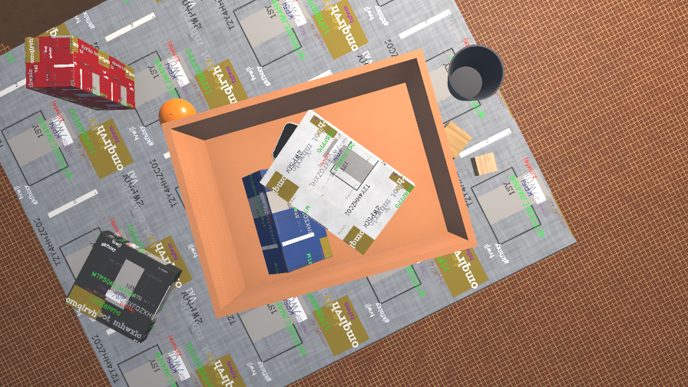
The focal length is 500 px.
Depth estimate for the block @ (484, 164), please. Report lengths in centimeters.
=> 87.2 cm
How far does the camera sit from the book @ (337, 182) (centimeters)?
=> 76.5 cm
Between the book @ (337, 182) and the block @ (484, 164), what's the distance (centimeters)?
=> 27.6 cm
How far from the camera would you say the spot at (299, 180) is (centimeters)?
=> 76.9 cm
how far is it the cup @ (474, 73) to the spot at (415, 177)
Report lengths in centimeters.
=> 21.5 cm
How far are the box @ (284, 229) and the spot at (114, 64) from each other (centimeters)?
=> 40.0 cm
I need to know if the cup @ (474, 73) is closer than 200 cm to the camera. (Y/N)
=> Y
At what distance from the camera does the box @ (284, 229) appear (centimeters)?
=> 81.0 cm
